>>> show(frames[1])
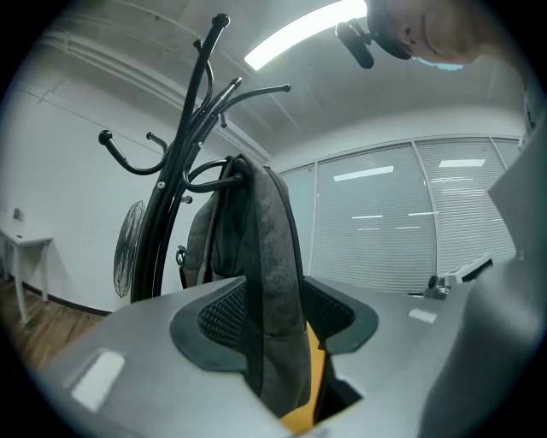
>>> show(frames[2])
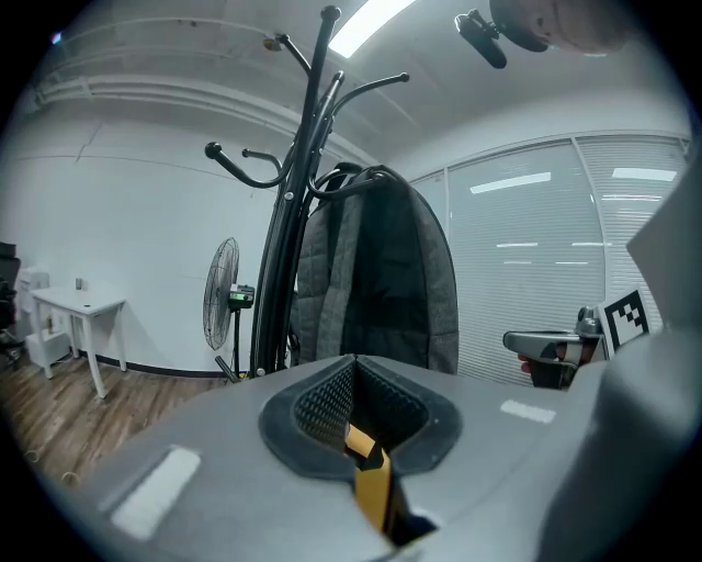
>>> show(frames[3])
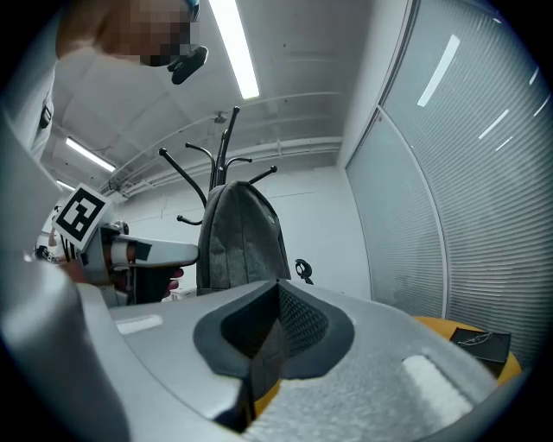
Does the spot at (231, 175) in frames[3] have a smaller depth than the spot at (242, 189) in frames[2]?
No.
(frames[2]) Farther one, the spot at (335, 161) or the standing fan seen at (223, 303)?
spot at (335, 161)
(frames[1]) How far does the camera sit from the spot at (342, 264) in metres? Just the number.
0.98
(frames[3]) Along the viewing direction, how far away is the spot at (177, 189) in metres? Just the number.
2.31
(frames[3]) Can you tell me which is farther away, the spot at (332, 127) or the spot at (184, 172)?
spot at (332, 127)
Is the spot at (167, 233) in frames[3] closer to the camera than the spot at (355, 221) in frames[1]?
No.
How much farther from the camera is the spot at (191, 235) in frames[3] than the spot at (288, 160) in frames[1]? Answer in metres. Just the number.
0.30
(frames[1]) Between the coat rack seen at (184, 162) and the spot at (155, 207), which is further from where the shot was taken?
coat rack seen at (184, 162)
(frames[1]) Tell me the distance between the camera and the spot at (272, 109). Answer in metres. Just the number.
1.74
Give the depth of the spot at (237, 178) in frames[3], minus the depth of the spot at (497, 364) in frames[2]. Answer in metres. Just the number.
1.45
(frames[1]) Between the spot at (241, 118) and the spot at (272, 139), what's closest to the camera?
spot at (241, 118)
